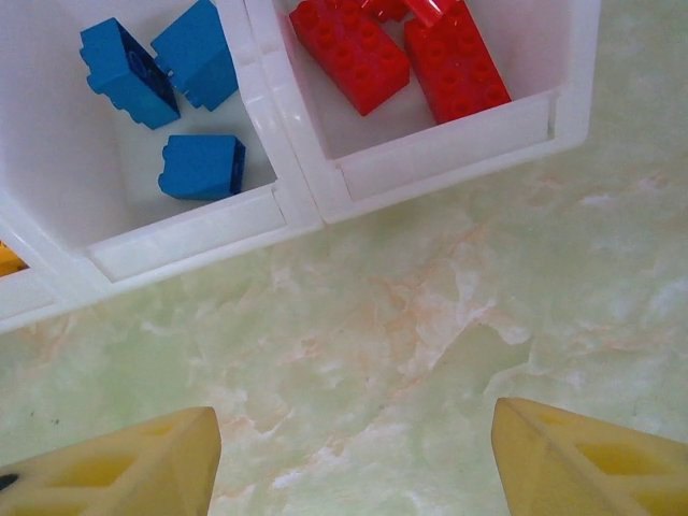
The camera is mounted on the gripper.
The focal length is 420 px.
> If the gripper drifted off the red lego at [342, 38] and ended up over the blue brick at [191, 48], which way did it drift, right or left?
left
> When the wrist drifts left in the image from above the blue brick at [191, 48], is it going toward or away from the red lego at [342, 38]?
away from
